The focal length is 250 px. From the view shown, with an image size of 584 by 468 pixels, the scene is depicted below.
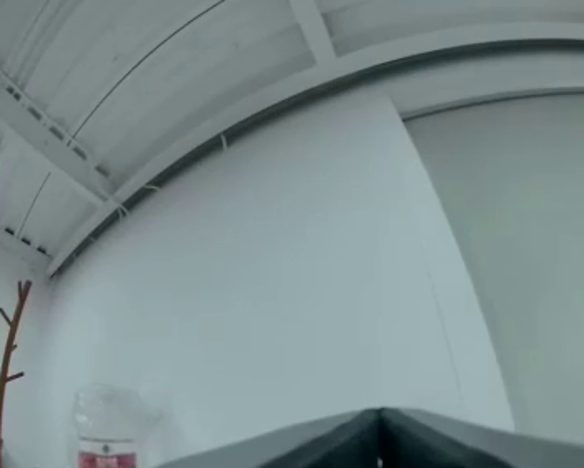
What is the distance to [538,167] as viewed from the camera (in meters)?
0.692

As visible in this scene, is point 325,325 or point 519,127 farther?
point 519,127

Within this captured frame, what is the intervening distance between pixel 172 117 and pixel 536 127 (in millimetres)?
2026

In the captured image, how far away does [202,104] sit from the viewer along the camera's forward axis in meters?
1.558

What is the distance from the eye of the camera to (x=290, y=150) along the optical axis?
1.206m

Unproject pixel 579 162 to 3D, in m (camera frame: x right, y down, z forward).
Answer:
(1.107, -0.374, 0.605)

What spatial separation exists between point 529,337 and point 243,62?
1.784 metres

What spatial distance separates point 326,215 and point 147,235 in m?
1.206

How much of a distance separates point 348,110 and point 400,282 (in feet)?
3.122

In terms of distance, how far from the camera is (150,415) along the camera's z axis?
0.732 metres

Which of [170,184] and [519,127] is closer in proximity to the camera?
[519,127]

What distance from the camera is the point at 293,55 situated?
132.5 centimetres

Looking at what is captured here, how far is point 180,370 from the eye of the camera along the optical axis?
79.6 cm

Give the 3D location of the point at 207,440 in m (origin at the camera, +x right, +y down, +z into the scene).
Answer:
(-0.287, 0.575, 0.598)

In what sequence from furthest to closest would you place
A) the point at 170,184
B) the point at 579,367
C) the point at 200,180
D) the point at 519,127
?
1. the point at 170,184
2. the point at 200,180
3. the point at 519,127
4. the point at 579,367

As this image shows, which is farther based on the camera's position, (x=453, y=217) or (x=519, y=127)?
(x=519, y=127)

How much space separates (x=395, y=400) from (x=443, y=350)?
0.155 metres

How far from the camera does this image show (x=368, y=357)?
512 millimetres

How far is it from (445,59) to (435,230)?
119.8cm

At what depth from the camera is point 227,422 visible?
600 millimetres

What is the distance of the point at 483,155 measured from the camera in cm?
84.8

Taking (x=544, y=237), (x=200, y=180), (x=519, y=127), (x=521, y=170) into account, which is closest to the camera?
(x=544, y=237)

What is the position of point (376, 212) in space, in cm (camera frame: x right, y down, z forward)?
(25.4, -7.2, 74.4)
